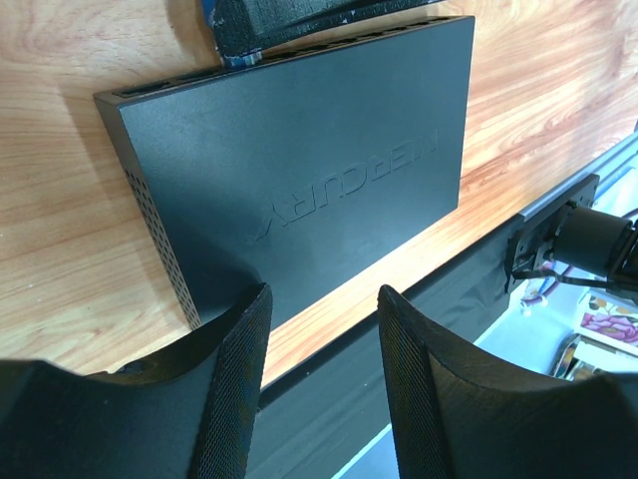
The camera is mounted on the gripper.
<question>I'm trying to figure out if the surface at (547, 64) or the surface at (152, 115) is closer to the camera. Which?
a: the surface at (152, 115)
b: the surface at (547, 64)</question>
<answer>a</answer>
<question>Based on this photo, what's the distance between the surface at (426, 288) and the surface at (547, 64)?
a: 19.4 centimetres
b: 13.4 centimetres</question>
<answer>a</answer>
<question>In terms of depth, which comes first from the camera: the surface at (426, 288) or the surface at (121, 255)?
a: the surface at (121, 255)
b: the surface at (426, 288)</question>
<answer>a</answer>
<question>depth from camera for the surface at (350, 285)
a: 22.9 centimetres
b: 14.6 centimetres</question>
<answer>a</answer>
<question>Give an estimate of the distance between the surface at (152, 115) and the surface at (332, 303).
a: 41.3 centimetres
b: 8.9 centimetres
c: 24.8 centimetres
d: 14.9 centimetres</question>
<answer>d</answer>
<question>Along the optical axis, what's the offset from the surface at (270, 99) to the surface at (332, 303)?
a: 17.4 centimetres
b: 10.1 centimetres
c: 30.1 centimetres
d: 5.8 centimetres</question>
<answer>b</answer>
<question>What is the direct line distance between the surface at (121, 255) and the surface at (270, 99)?
a: 11.2 centimetres
b: 7.4 centimetres
c: 4.9 centimetres</question>
<answer>b</answer>
